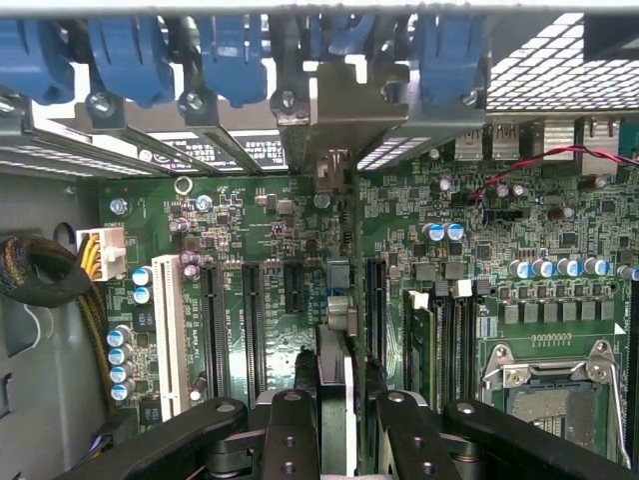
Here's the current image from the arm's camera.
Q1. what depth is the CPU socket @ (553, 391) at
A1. The CPU socket @ (553, 391) appears at a camera distance of 209 mm.

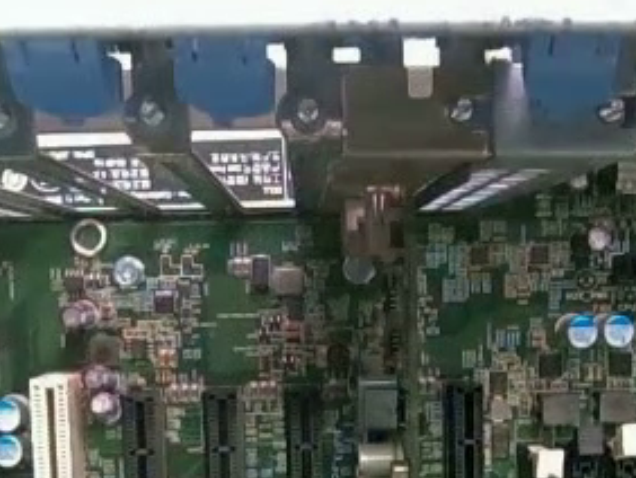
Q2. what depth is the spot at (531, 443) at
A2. The spot at (531, 443) appears at a camera distance of 226 mm.

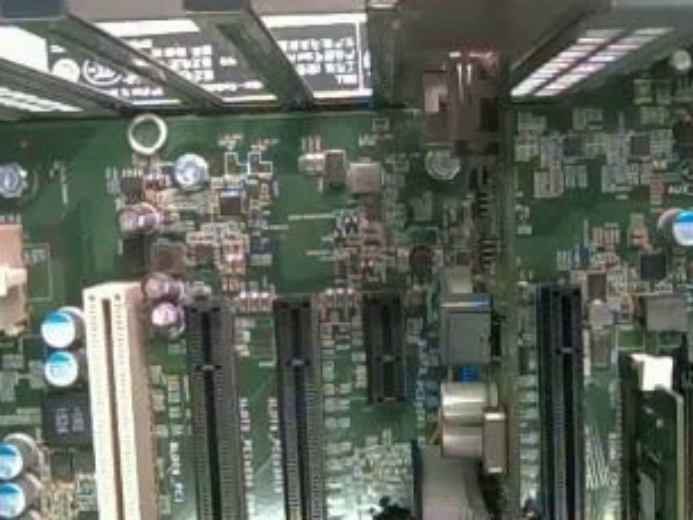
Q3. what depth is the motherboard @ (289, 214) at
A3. The motherboard @ (289, 214) appears at a camera distance of 212 mm.

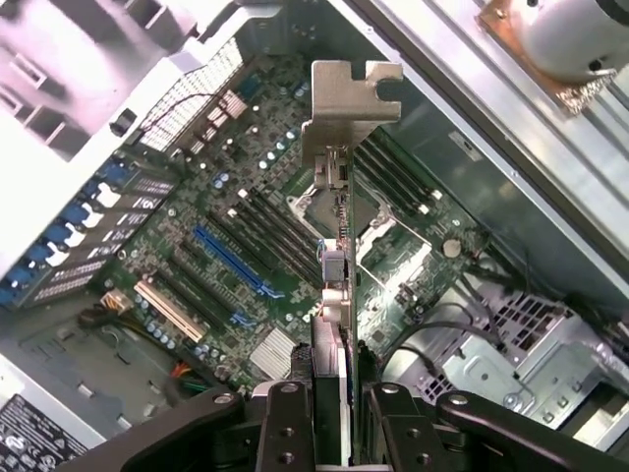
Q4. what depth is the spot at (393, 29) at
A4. The spot at (393, 29) appears at a camera distance of 252 mm.

